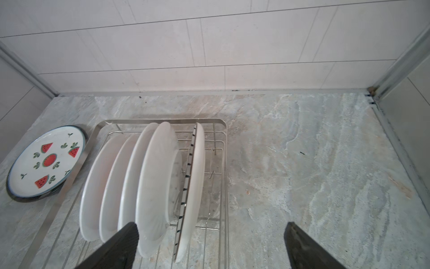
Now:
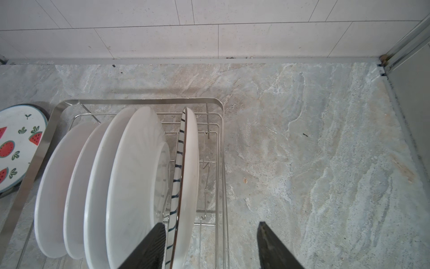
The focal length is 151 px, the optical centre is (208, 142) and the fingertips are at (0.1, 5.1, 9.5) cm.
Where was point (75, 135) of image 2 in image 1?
[112, 143]
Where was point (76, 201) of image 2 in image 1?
[111, 197]
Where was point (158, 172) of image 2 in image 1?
[171, 180]
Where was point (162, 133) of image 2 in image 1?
[177, 147]
